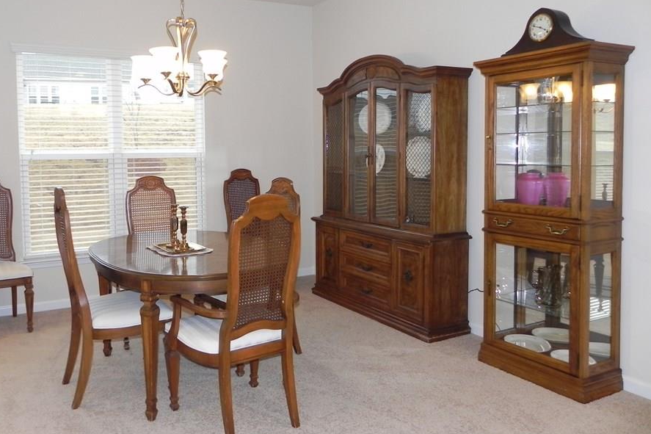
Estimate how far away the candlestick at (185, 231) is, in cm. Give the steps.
Edges: (183, 205), (185, 251)
Physical size ≈ 26.9 cm
Size in the image = √((185 − 183)² + (251 − 205)²) = 46 px
Focal length ≈ 560 px
Distance = focal length × physical size ÷ size in the image = 560 × 26.9 ÷ 46 = 327.5 cm
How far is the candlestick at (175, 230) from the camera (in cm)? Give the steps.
Edges: (174, 203), (174, 251)
Physical size ≈ 28.7 cm
Size in the image = 251 − 203 = 48 px
Distance = focal length × physical size ÷ size in the image = 560 × 28.7 ÷ 48 = 334.8 cm
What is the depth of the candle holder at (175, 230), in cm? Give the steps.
Edges: (174, 203), (174, 251)
Physical size ≈ 28.7 cm
Size in the image = 251 − 203 = 48 px
Distance = focal length × physical size ÷ size in the image = 560 × 28.7 ÷ 48 = 334.8 cm
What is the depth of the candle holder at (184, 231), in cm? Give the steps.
Edges: (182, 205), (185, 251)
Physical size ≈ 27.0 cm
Size in the image = √((185 − 182)² + (251 − 205)²) = 46 px
Distance = focal length × physical size ÷ size in the image = 560 × 27.0 ÷ 46 = 328.7 cm
